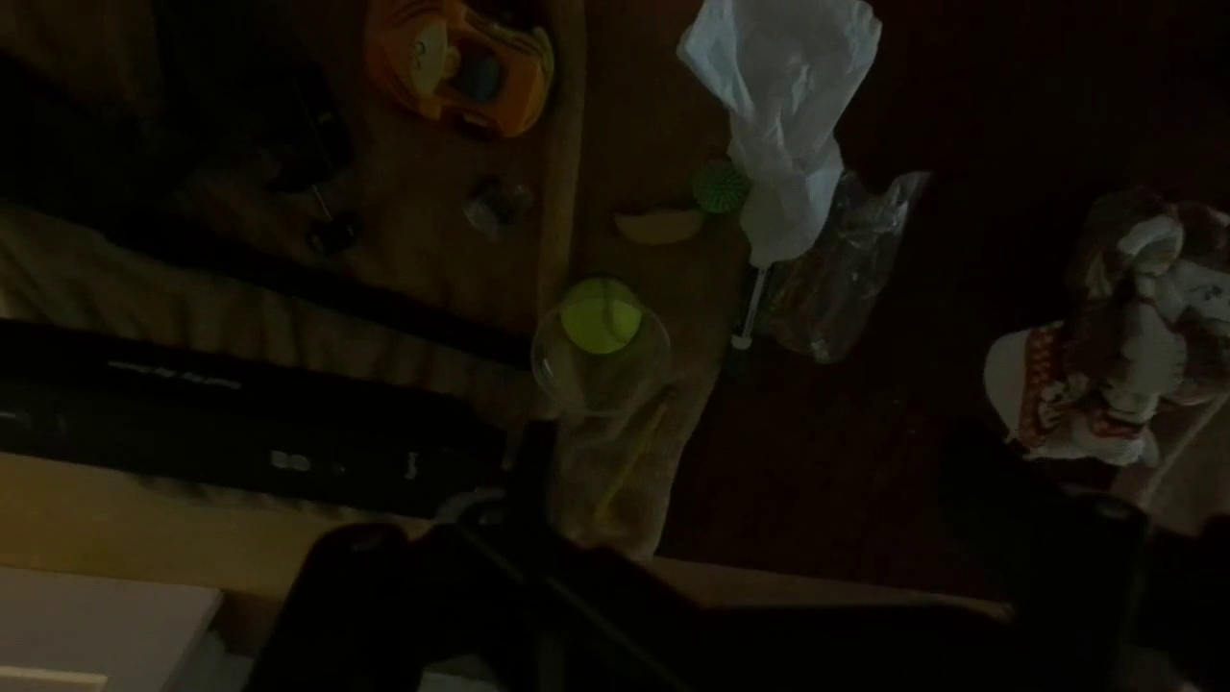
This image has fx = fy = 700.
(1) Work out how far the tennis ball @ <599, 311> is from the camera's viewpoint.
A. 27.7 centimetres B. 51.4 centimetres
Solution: B
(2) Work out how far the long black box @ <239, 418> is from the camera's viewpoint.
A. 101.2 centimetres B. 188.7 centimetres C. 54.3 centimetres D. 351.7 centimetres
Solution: C
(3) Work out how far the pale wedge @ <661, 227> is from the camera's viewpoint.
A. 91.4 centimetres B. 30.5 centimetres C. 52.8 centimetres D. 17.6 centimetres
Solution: C
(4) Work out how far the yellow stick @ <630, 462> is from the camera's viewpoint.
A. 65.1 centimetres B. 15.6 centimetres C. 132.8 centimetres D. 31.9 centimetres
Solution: A
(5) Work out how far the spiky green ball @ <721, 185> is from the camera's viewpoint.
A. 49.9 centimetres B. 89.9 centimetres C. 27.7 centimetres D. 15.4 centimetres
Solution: A
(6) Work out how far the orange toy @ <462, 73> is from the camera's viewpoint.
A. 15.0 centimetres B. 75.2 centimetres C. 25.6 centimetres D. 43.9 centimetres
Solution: D
